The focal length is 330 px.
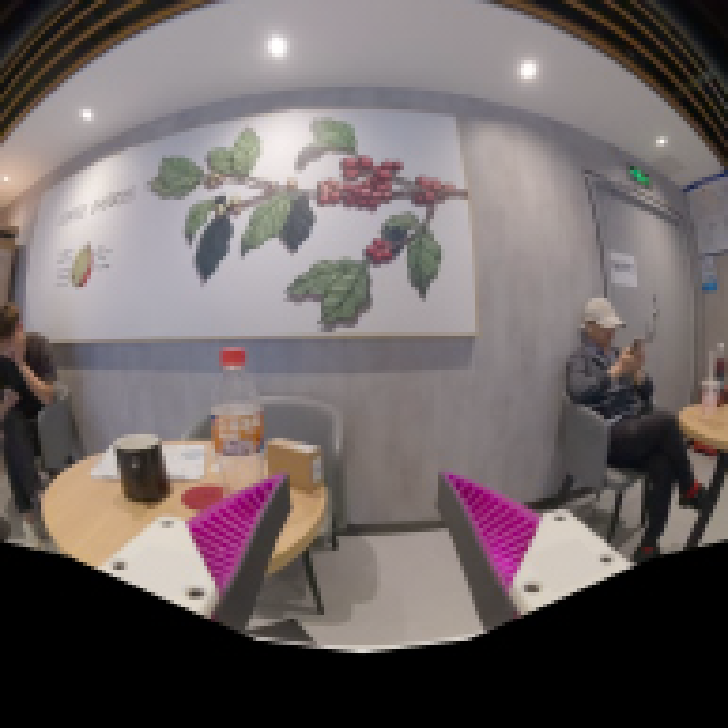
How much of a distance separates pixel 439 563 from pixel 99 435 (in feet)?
6.68

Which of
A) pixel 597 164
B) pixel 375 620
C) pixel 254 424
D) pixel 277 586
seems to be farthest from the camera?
pixel 597 164

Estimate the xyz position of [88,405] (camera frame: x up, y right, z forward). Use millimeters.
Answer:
(-274, -1697, 1476)

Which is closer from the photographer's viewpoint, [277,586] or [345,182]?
[277,586]

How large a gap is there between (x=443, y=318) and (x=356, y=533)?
1173 mm

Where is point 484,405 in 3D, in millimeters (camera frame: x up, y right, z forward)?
(-208, 599, 1559)

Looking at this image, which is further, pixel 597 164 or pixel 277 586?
pixel 597 164

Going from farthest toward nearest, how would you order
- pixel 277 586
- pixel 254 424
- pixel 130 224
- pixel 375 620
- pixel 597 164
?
pixel 597 164 → pixel 130 224 → pixel 277 586 → pixel 375 620 → pixel 254 424

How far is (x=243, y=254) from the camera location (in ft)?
4.62

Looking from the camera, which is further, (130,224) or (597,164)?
(597,164)

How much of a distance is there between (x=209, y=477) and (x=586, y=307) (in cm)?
176.8

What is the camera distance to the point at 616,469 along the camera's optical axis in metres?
1.06

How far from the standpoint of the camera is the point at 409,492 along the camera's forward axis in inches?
62.00

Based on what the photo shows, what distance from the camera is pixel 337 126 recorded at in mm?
1376

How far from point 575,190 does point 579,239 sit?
13.39 inches

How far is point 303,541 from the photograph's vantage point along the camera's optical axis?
40.2 centimetres

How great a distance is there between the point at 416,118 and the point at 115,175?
1864 mm

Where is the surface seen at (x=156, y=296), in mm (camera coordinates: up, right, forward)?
(336, -1052, 1409)

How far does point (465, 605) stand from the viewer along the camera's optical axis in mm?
985

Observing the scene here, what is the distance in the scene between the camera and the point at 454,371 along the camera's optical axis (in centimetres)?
153.3

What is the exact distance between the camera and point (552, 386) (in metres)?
1.58

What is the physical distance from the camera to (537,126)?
4.757ft

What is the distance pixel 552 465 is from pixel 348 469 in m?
1.17
